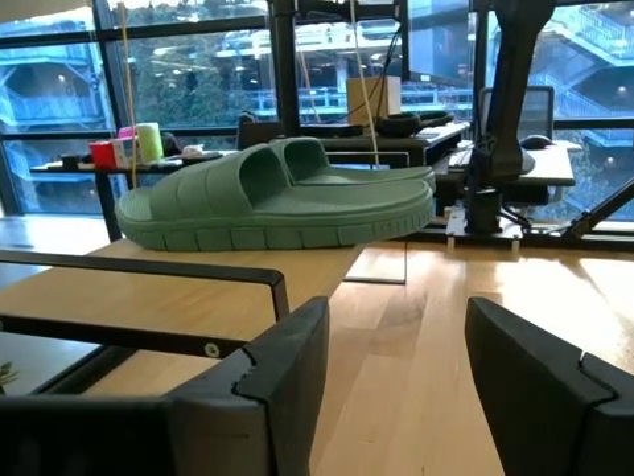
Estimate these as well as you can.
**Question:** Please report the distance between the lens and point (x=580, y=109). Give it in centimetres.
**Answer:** 238.4 cm.

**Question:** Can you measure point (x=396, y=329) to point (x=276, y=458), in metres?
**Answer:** 0.435 m.

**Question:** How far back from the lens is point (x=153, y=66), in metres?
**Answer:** 3.318 m.

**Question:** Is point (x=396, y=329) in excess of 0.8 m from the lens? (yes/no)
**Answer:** No.

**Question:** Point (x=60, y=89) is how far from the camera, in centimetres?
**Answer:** 368.2 cm.

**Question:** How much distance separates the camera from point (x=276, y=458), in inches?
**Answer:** 2.5 in.

